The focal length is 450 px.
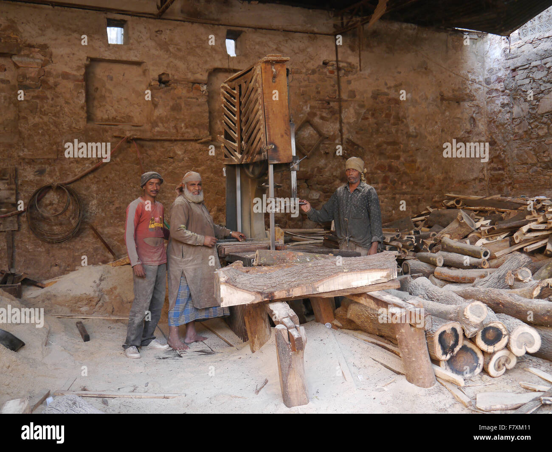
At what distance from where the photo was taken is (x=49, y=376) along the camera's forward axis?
155 inches

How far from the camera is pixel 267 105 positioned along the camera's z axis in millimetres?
4477

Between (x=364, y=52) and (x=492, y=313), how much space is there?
703 cm

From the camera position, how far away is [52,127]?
7035 millimetres

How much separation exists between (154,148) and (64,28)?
2268 mm

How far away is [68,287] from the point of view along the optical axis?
6426mm

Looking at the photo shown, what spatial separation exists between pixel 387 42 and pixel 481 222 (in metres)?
4.54

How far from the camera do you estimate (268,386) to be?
349 cm

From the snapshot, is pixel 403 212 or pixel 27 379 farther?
pixel 403 212

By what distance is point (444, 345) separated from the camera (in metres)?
3.28

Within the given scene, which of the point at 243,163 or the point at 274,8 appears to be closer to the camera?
the point at 243,163

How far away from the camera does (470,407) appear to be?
9.68ft

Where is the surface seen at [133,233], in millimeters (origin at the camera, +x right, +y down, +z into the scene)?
(-1502, 81, 4746)

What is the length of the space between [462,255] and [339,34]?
5366 millimetres

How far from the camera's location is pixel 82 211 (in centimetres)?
711

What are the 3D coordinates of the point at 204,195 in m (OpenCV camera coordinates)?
(-1.24, -0.54, 7.85)

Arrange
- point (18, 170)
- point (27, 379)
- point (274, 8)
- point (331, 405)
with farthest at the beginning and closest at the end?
point (274, 8)
point (18, 170)
point (27, 379)
point (331, 405)

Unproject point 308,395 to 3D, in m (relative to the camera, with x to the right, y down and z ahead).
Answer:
(0.22, 1.18, 3.13)

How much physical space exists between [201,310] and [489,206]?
5.15 meters

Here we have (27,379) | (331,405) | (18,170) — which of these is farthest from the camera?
(18,170)

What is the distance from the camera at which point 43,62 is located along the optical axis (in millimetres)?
6973

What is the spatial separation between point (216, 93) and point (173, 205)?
12.8 feet

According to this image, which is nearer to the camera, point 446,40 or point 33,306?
point 33,306
